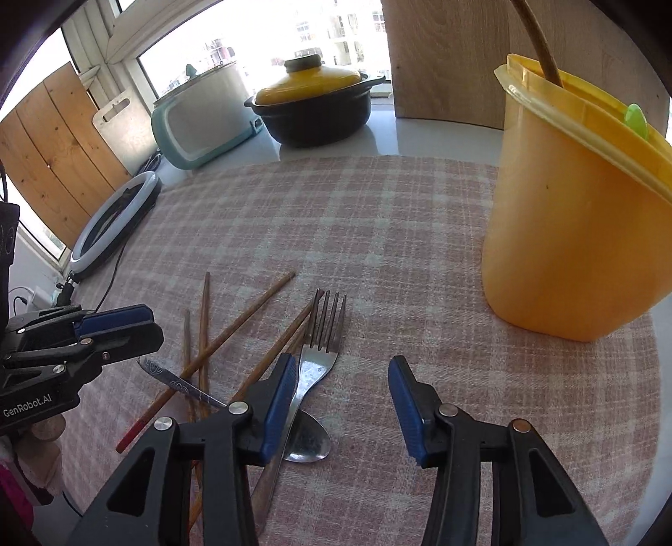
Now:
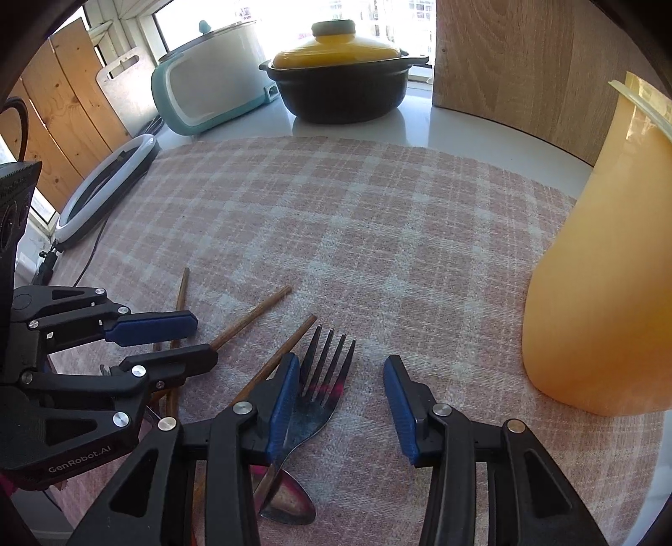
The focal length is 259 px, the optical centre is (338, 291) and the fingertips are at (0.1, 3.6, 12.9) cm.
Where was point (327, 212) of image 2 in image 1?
[316, 215]
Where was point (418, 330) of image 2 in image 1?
[395, 287]
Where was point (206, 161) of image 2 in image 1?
[210, 189]
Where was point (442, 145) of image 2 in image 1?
[406, 150]
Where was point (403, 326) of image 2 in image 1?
[383, 286]
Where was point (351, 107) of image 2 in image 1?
[326, 130]
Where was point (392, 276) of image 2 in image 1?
[370, 253]
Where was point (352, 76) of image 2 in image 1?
[323, 104]
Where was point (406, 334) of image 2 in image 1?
[386, 291]
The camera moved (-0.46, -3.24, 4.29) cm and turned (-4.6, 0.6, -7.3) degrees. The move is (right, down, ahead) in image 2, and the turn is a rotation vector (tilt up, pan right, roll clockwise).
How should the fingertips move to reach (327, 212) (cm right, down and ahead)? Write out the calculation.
In image 1: (316, 215)
Lens distortion: small
With the camera's turn undone = (316, 215) rotated by (4.6, -0.6, 7.3) degrees = (324, 189)
Shift in y = 189 - 212 = -23 px
Pixels from centre = 189 - 291 = -102 px
Depth = (focal length · move down - pixels from centre · move ahead) / shift = (259 · (-3.24) - (-102) · 4.29) / (-23) = (-839.16 - (-437.58)) / (-23) = -401.58 / (-23) = 17.5 cm
Right of the camera ≈ -0.7 cm
Down from the camera ≈ -5.5 cm
From the fingertips = (right, down, depth) - fingertips = (-0.7, -5.5, 17.5) - (0.1, 3.6, 12.9) = (-0.8, -9.1, 4.6) cm
Would closing now pinch that exact spot? no
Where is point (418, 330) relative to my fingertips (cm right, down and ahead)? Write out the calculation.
In image 1: (395, 287)
Lens distortion: small
With the camera's turn undone = (395, 287) rotated by (4.6, -0.6, 7.3) degrees = (394, 273)
Shift in y = 273 - 330 = -57 px
Pixels from centre = 273 - 291 = -18 px
Depth = (focal length · move down - pixels from centre · move ahead) / shift = (259 · (-3.24) - (-18) · 4.29) / (-57) = (-839.16 - (-77.22)) / (-57) = -761.94 / (-57) = 13.4 cm
Right of the camera ≈ 4.3 cm
Down from the camera ≈ 2.1 cm
From the fingertips = (right, down, depth) - fingertips = (4.3, 2.1, 13.4) - (0.1, 3.6, 12.9) = (4.2, -1.5, 0.5) cm
Would closing now pinch that exact spot? maybe
